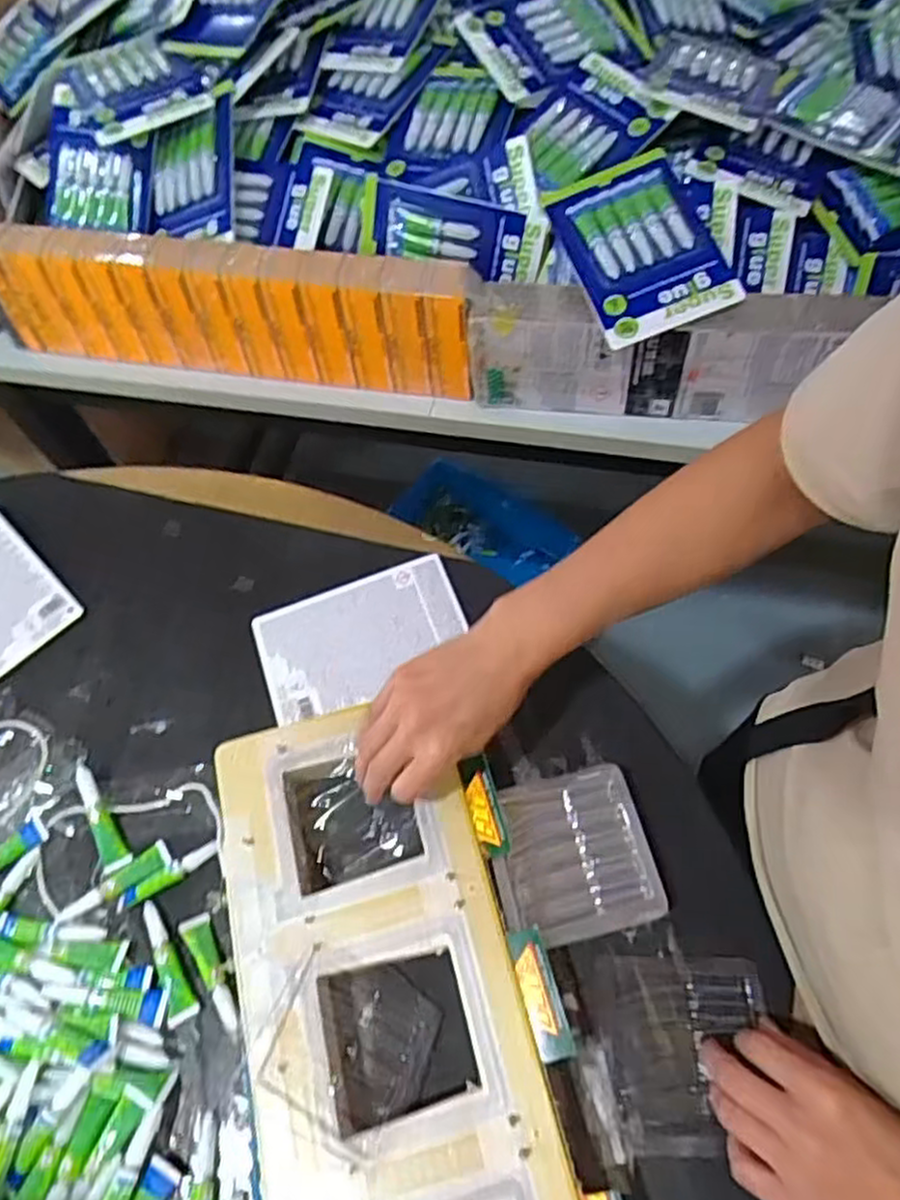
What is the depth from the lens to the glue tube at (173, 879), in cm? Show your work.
Edges: (117, 906), (218, 847)
Real size across the view: about 8.4 cm
Size in the image = sqrt((218 - 117)^2 + (906 - 847)^2) = 117 px
Focal length: about 740 px
Depth = focal length * real size / size in the image = 740 * 8.4 / 117 = 53.1 cm
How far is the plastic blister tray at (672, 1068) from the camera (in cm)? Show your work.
Edges: (680, 956), (680, 1158)
Real size across the view: about 12.5 cm
Size in the image = 1158 - 956 = 202 px
Depth = focal length * real size / size in the image = 740 * 12.5 / 202 = 45.8 cm
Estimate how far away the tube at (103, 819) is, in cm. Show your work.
Edges: (77, 764), (120, 868)
Real size across the view: about 8.5 cm
Size in the image = sqrt((120 - 77)^2 + (868 - 764)^2) = 113 px
Depth = focal length * real size / size in the image = 740 * 8.5 / 113 = 55.7 cm
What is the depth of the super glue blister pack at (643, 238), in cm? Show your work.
Edges: (600, 171), (679, 328)
Real size across the view: about 15.0 cm
Size in the image = sqrt((679 - 600)^2 + (328 - 171)^2) = 176 px
Depth = focal length * real size / size in the image = 740 * 15.0 / 176 = 63.1 cm
